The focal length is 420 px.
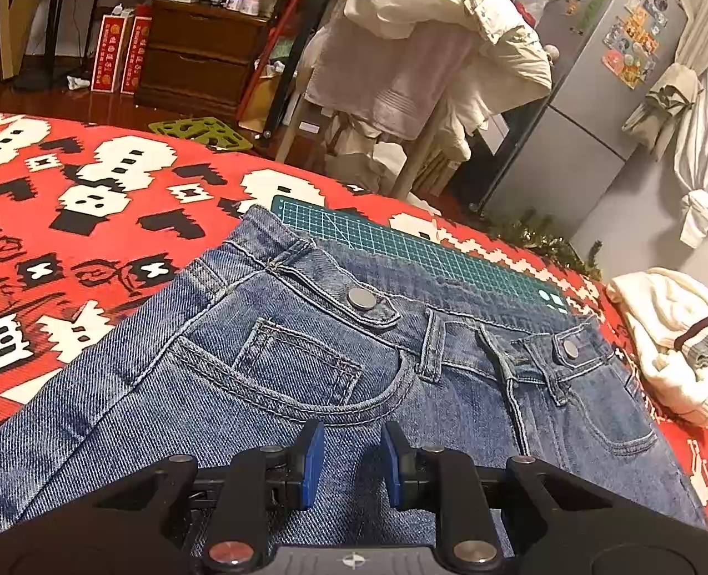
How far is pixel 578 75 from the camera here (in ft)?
4.158

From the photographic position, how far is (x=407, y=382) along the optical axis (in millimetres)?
201

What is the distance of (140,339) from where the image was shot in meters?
0.164

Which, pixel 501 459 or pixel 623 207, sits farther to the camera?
pixel 623 207

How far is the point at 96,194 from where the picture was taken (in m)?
0.234

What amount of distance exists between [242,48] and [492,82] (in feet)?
3.294

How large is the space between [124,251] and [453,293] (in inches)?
8.51

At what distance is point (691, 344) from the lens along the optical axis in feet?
1.054

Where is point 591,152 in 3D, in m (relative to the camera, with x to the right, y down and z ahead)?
(0.989, -0.597, 1.472)

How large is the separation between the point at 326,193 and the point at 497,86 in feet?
2.513

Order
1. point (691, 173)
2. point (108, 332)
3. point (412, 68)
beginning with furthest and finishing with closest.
point (691, 173)
point (412, 68)
point (108, 332)

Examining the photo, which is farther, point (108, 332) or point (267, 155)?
point (267, 155)

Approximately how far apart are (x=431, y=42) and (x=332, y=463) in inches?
34.76

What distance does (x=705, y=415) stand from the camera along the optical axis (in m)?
0.288

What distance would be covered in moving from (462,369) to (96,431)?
0.605ft

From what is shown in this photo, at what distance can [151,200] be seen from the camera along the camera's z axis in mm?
252

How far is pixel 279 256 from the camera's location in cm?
23.4

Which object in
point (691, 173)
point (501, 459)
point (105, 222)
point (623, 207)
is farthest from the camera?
point (623, 207)

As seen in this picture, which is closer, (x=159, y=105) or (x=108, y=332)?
(x=108, y=332)

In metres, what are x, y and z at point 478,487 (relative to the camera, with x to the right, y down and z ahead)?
(0.027, 0.042, 0.077)

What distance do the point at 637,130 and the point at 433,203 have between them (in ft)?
3.113

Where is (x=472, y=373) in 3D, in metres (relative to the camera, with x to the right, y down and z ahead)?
(0.067, 0.047, 0.222)

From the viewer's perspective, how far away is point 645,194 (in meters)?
1.433
